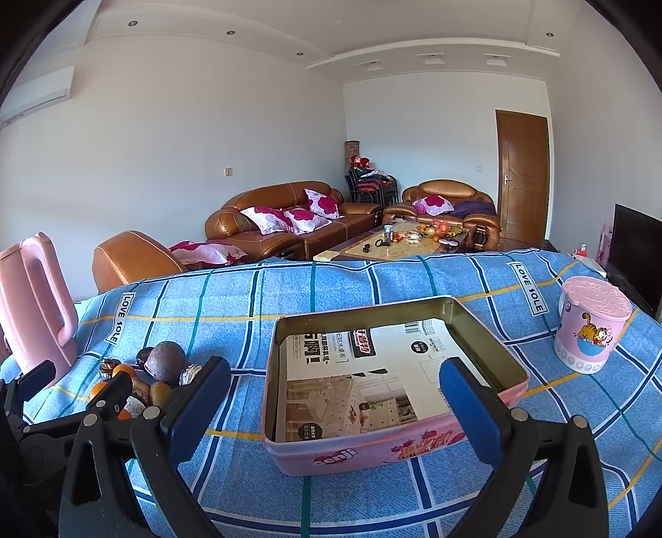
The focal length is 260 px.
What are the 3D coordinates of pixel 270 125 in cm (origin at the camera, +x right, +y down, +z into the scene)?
(-79.3, -201.1, 268.6)

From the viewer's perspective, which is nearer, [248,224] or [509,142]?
[248,224]

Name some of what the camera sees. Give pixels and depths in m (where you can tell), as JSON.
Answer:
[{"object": "pink tin box", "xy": [393, 448], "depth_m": 0.137}, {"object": "cartoon cat", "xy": [590, 327]}]

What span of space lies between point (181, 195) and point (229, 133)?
910 mm

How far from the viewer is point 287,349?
10.41 inches

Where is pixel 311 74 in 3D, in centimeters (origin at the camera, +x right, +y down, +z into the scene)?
(-35.0, -330.0, 296.9)

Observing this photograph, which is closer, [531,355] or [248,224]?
[531,355]

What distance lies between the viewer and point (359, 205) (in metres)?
3.437

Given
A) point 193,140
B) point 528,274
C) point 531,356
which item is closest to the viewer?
point 531,356

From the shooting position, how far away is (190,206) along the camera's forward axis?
211.5cm

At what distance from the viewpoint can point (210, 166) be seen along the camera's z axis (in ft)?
7.160

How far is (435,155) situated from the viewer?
3.473 meters

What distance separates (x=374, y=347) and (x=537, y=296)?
10.11 inches

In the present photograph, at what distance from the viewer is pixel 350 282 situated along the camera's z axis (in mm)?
323

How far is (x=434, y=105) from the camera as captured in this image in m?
3.123

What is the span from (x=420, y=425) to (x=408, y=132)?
4.453 meters

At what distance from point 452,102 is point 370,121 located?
4.873 feet

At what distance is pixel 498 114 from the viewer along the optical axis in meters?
2.661
